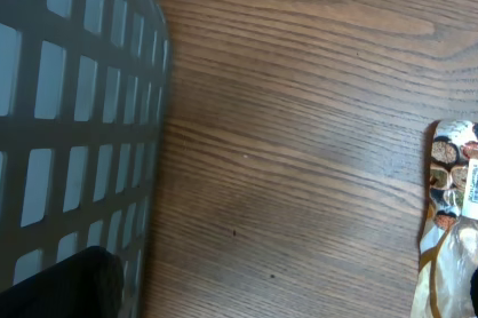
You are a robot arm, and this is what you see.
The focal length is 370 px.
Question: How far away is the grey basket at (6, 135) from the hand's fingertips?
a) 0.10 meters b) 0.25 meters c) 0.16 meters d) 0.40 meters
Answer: a

